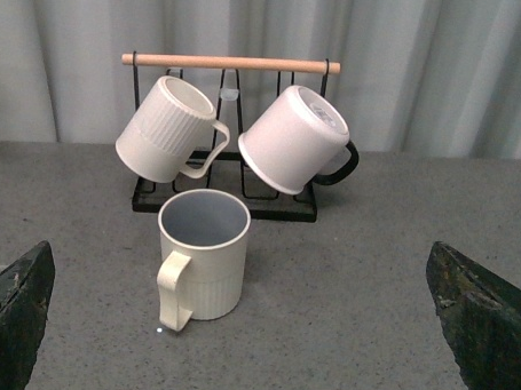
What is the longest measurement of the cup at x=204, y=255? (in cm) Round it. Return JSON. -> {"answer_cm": 12}
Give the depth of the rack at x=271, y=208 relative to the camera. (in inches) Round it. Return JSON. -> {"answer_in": 22}
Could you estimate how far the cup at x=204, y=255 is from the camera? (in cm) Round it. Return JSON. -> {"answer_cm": 38}
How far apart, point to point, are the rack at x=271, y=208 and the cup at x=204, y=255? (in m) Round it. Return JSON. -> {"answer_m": 0.21}
